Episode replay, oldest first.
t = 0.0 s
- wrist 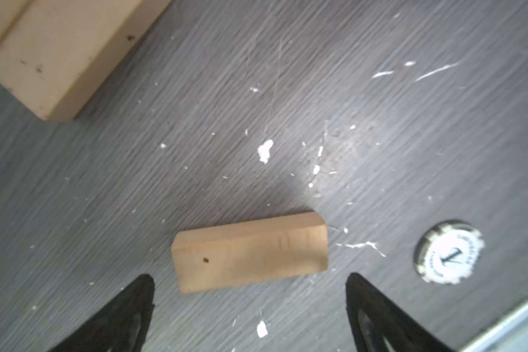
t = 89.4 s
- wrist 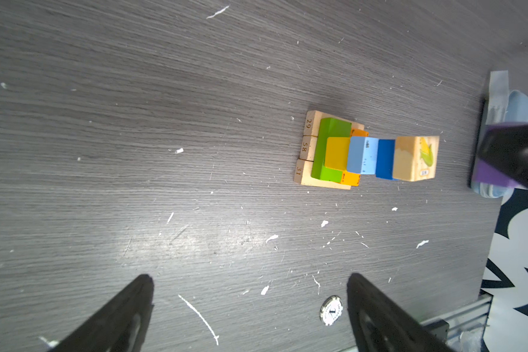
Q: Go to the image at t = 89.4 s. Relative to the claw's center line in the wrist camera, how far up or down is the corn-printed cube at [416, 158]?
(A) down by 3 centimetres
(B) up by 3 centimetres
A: B
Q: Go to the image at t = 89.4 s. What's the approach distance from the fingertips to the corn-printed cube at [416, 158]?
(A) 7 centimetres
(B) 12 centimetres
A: A
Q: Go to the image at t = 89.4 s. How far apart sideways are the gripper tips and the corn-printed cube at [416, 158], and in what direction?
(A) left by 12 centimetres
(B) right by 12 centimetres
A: B
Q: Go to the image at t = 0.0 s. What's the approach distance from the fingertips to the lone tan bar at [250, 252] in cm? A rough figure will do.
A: 1 centimetre
